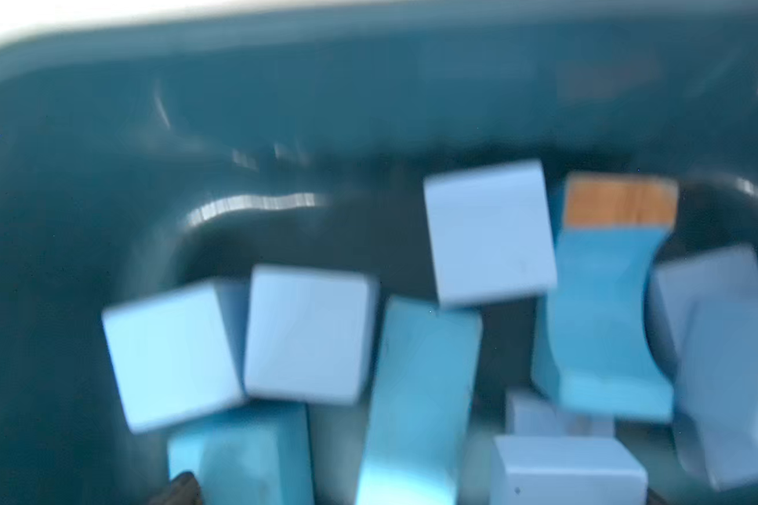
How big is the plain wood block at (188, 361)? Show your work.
Physical size ≈ 2.9 cm
Edges: (171, 291), (202, 415)
Apparent size = √((202 - 171)² + (415 - 291)²) = 128 px
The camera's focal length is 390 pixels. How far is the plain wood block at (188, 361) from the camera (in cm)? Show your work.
Distance from the camera = focal length × physical size / apparent size = 390 × 2.9 / 128 = 8.8 cm
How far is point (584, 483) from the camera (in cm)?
7.6
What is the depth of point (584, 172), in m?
0.120
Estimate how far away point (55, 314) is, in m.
0.101
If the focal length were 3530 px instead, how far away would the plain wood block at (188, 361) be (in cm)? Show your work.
Distance from the camera = focal length × physical size / apparent size = 3530 × 2.9 / 128 = 80.0 cm
